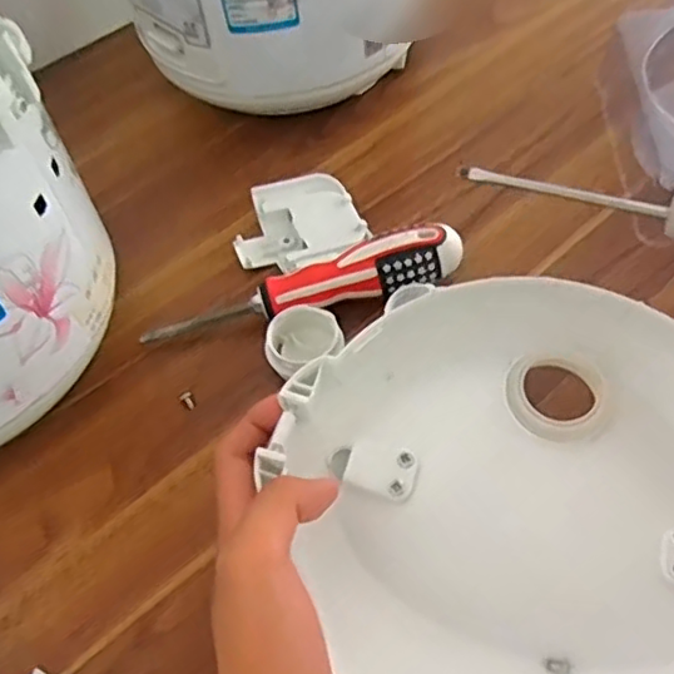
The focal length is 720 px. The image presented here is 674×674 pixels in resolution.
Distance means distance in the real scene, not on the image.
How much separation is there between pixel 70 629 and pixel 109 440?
0.310ft

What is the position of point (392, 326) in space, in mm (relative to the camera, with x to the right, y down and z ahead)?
(26, -5, 336)

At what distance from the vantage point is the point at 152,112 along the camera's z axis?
1.739 ft

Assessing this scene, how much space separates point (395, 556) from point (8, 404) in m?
0.194

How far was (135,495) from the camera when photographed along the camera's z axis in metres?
0.362

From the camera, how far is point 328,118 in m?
0.523

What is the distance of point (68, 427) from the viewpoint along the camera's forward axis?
1.265ft

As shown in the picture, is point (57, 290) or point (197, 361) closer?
point (57, 290)

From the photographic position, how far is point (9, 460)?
0.376 m

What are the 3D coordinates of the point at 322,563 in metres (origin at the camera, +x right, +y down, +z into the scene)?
(-0.006, 0.094, 0.299)

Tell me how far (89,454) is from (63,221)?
121 millimetres

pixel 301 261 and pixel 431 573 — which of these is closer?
pixel 431 573

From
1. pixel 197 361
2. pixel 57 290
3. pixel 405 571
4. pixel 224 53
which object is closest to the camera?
pixel 405 571

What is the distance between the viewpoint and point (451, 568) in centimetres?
30.3

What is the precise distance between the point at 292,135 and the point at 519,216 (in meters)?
0.176

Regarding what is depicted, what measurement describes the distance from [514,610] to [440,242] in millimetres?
193

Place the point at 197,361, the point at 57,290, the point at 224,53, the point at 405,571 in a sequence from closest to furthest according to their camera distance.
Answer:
the point at 405,571
the point at 57,290
the point at 197,361
the point at 224,53

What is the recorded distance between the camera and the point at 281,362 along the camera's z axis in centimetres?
38.4

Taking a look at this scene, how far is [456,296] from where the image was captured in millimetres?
340

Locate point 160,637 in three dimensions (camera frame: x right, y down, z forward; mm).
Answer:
(-78, 133, 320)

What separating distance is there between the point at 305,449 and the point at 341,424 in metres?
0.020

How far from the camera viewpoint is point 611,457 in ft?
1.032
